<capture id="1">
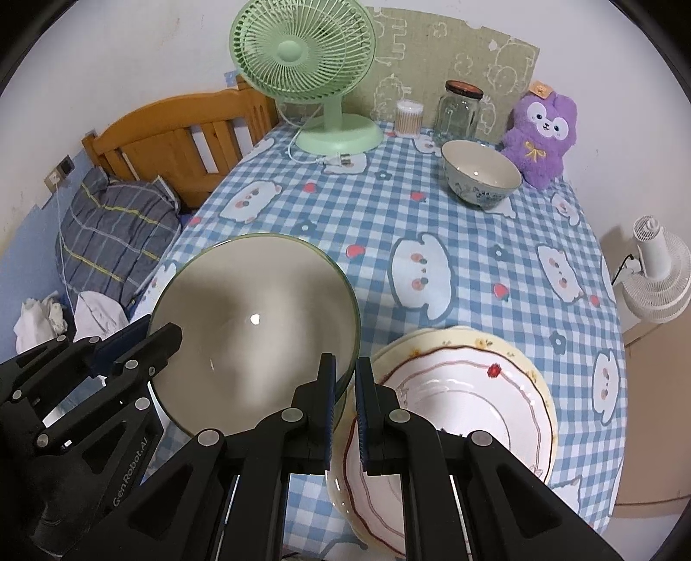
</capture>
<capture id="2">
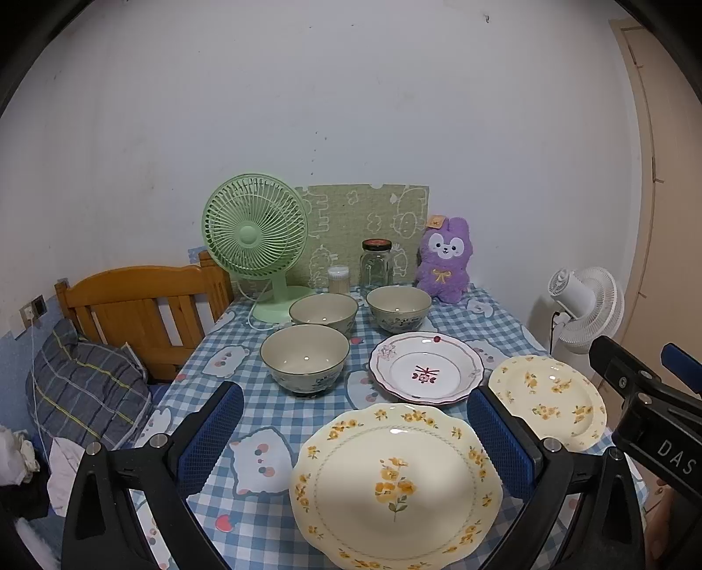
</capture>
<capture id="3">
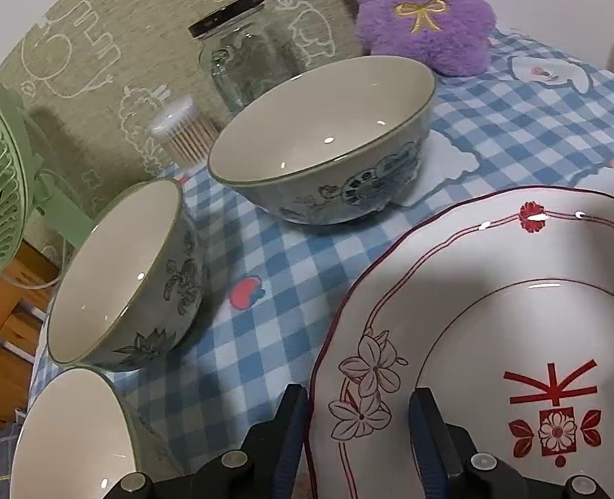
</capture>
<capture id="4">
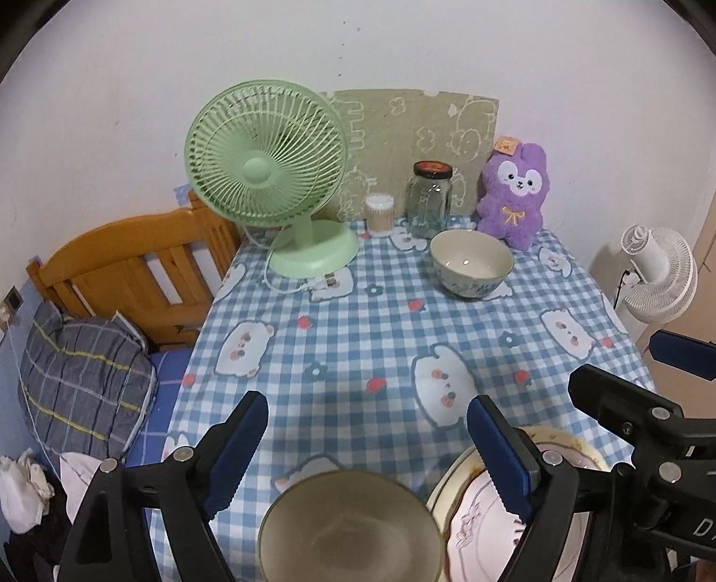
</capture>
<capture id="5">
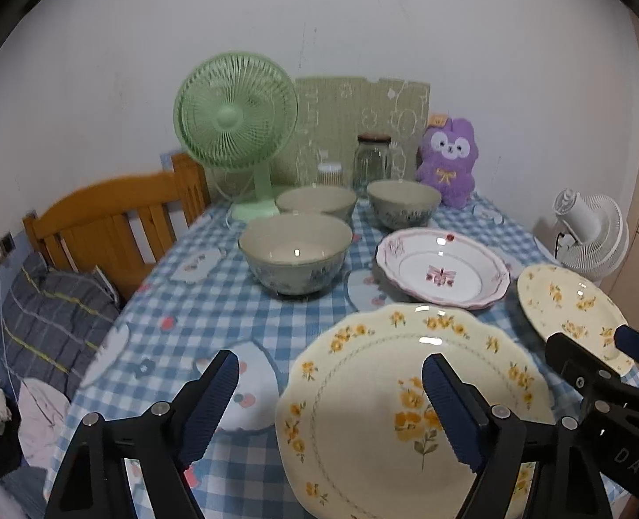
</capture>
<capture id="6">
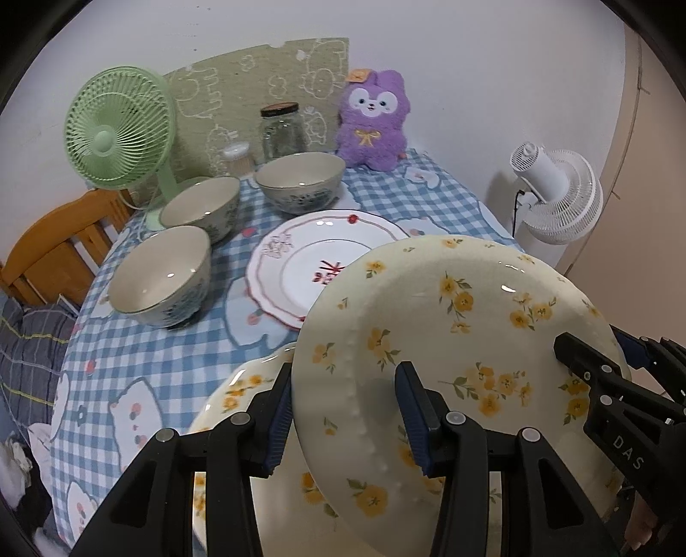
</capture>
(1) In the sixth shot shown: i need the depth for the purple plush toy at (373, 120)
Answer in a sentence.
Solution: I'd say 397 millimeters.
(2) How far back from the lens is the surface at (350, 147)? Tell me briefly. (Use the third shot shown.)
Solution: Somewhere near 210 millimeters.
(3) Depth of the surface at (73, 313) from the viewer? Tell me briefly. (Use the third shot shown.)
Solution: Estimated at 190 millimeters.
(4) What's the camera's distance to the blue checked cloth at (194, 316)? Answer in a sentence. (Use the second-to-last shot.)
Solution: It's roughly 295 millimeters from the lens.
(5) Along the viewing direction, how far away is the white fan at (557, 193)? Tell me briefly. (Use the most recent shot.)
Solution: 466 millimeters or so.
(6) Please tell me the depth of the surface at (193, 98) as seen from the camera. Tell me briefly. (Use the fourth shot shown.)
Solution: Looks like 406 millimeters.
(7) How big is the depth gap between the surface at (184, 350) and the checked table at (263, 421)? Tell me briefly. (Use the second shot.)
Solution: Just about 462 millimeters.
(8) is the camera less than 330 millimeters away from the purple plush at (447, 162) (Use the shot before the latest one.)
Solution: No.
